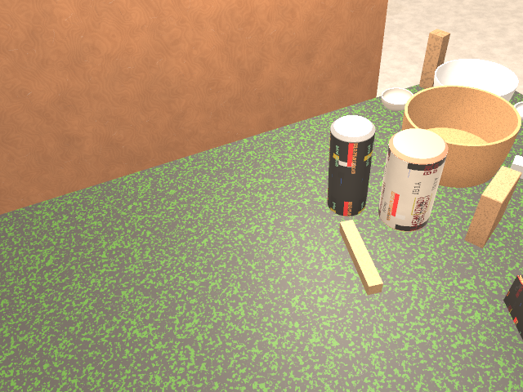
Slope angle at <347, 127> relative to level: 0 degrees
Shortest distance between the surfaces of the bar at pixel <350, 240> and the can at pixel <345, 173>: 0.018 meters
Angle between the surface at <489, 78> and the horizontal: 80 degrees
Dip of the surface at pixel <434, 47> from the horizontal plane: 90 degrees
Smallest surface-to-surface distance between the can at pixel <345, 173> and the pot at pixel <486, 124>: 0.089 meters
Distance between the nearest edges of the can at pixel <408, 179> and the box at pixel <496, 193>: 0.048 meters
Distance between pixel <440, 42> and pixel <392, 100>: 0.121 meters
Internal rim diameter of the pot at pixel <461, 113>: 0.145 meters
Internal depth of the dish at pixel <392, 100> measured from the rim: 0.014 meters
